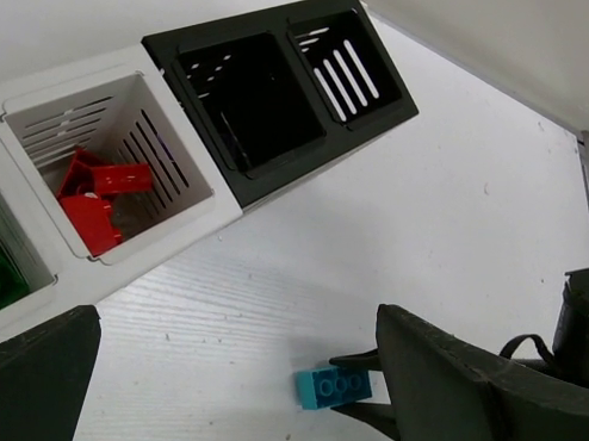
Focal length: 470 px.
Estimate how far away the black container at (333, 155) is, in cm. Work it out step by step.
True span ≈ 10.5 cm
Edges: (247, 14), (327, 163)
Span in pixels = √((327 - 247)² + (163 - 14)²) = 169 px
Distance = focal length · true span / span in pixels = 470 · 10.5 / 169 = 29.2 cm
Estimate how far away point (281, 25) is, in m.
0.30
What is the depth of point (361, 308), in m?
0.45
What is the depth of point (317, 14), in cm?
32.1
